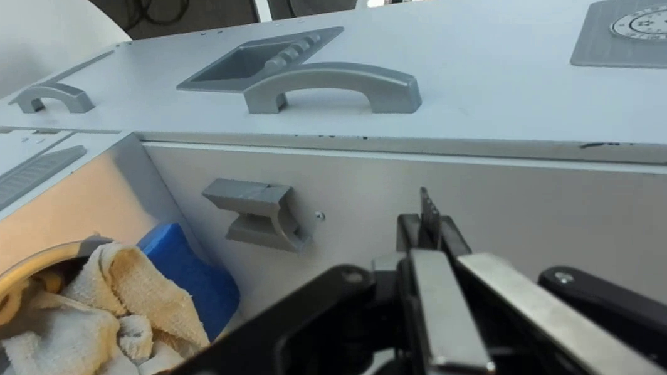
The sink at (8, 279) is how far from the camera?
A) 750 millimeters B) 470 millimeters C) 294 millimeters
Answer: C)
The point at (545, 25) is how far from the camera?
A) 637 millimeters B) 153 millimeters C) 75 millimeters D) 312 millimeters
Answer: D)
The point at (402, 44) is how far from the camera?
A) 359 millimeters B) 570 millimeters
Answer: A)
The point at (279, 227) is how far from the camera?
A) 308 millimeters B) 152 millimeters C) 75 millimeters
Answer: A)
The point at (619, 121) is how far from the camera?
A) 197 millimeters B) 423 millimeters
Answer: A)
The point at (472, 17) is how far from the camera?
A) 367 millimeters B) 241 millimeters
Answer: A)
